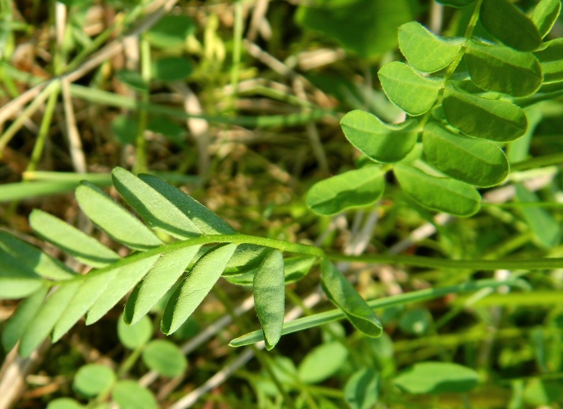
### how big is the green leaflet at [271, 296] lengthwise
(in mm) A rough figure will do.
15 mm.

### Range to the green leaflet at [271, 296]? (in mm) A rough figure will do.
122 mm.

